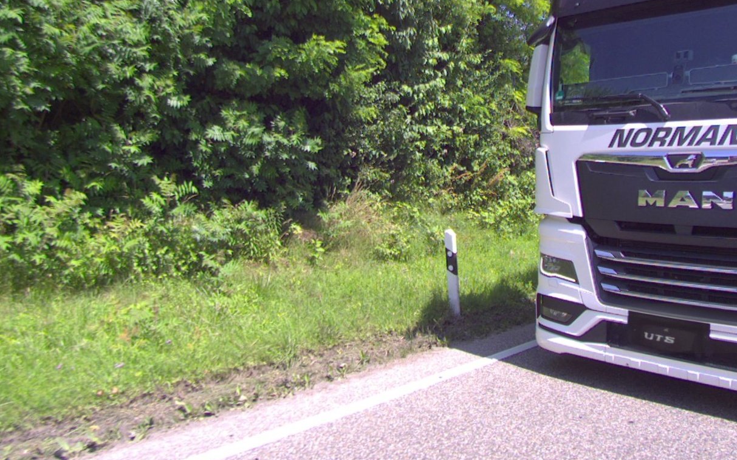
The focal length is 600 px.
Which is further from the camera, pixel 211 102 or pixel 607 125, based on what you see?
pixel 211 102

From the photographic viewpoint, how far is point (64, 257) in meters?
6.39

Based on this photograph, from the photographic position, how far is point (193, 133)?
762cm

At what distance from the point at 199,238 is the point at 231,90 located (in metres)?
2.32

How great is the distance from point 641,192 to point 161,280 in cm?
517

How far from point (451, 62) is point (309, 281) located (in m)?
6.52

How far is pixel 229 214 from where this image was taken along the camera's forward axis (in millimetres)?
7568

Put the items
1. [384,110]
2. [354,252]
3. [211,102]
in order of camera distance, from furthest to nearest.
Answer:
[384,110] > [354,252] > [211,102]

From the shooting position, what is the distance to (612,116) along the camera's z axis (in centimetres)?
464

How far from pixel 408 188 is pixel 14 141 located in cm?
660

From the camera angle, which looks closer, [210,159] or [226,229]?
[226,229]

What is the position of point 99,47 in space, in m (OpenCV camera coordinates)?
(-2.96, -1.93, 6.47)

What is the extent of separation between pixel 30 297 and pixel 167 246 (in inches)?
61.0

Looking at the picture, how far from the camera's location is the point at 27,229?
6426 mm

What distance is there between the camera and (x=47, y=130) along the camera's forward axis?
7253 mm

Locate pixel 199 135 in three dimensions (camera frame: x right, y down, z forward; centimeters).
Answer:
(-221, -119, 779)

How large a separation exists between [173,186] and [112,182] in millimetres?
1057

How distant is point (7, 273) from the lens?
20.2ft

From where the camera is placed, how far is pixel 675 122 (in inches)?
172

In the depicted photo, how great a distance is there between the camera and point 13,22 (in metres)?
6.52

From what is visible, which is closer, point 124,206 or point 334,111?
point 124,206

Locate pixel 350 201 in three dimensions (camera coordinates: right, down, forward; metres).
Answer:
(-0.30, -0.45, 9.86)

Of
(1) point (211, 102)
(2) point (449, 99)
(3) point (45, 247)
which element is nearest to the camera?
(3) point (45, 247)
